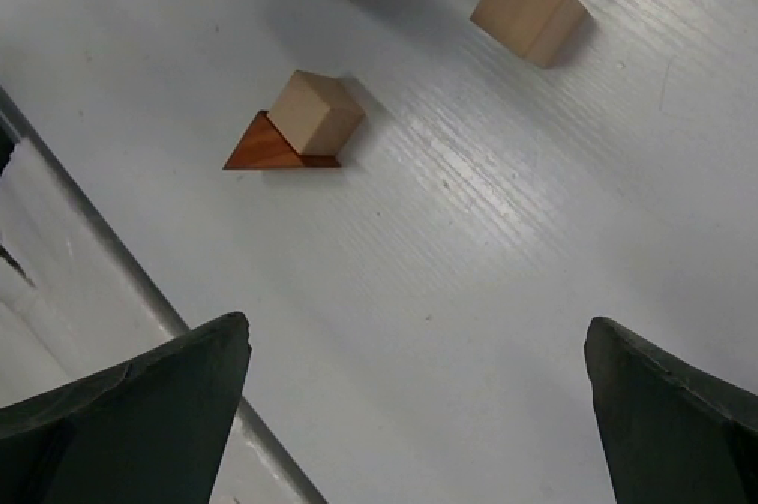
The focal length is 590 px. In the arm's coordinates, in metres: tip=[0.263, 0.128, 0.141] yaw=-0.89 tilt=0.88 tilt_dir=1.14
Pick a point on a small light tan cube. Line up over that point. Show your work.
Small light tan cube: pixel (526, 11)
Where the gripper would land: (565, 267)
Error right in the image ≈ -0.009 m
Error up in the image ≈ 0.102 m
Image right, in the arm's axes = (cos(yaw), sin(yaw)) = (cos(-0.89), sin(-0.89)) = (0.629, -0.777)
Image up, in the arm's axes = (-sin(yaw), cos(yaw)) = (0.777, 0.629)
Move = error right × image right + error up × image up = -0.009 × (0.629, -0.777) + 0.102 × (0.777, 0.629) = (0.074, 0.071) m
Target = tip + move = (0.263, 0.128) + (0.074, 0.071) = (0.337, 0.199) m
Length of the move = √(0.074² + 0.071²) = 0.103 m
Lined up before moving (within 0.02 m)? 0.103 ≥ 0.02, so no
